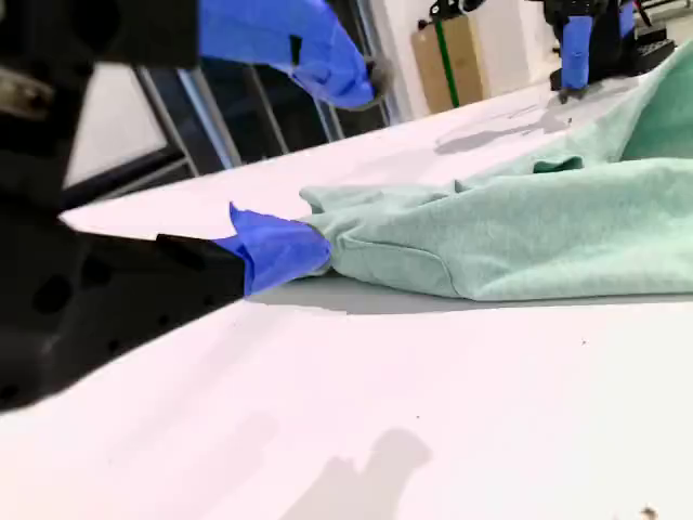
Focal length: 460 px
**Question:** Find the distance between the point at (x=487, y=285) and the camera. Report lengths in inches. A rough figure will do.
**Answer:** About 6 inches from the camera.

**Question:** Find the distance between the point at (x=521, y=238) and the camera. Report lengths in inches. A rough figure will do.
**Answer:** About 6 inches from the camera.

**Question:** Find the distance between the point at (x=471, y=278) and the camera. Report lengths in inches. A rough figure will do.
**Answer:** About 7 inches from the camera.

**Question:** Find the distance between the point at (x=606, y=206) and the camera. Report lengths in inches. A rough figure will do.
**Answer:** About 6 inches from the camera.

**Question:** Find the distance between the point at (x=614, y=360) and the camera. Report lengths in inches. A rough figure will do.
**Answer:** About 5 inches from the camera.

